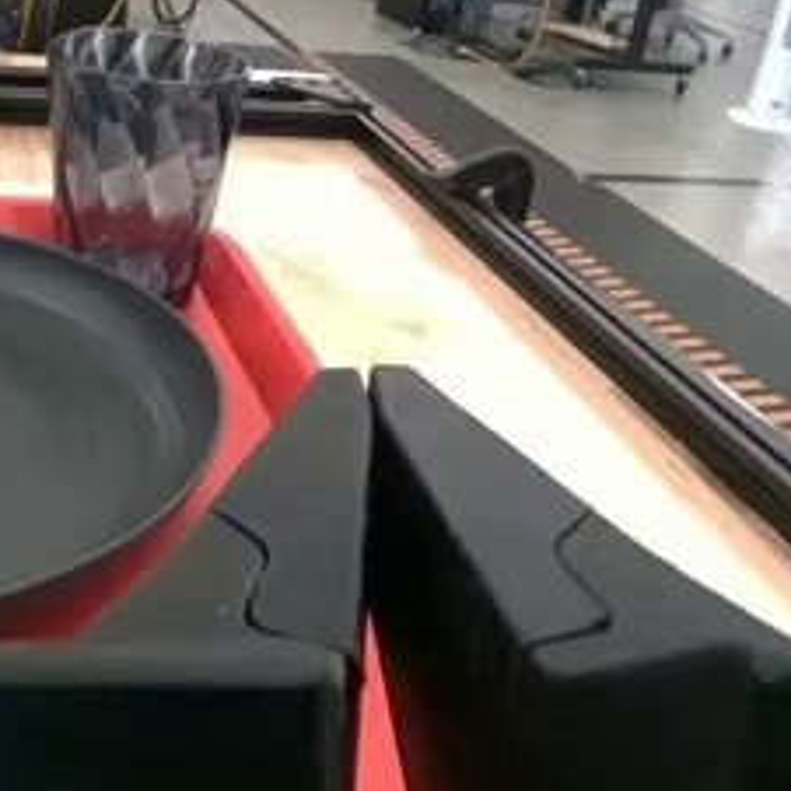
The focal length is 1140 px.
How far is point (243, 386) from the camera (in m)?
0.470
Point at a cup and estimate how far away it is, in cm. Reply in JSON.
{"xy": [145, 85], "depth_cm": 47.6}
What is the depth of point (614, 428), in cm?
47.9
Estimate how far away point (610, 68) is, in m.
5.013
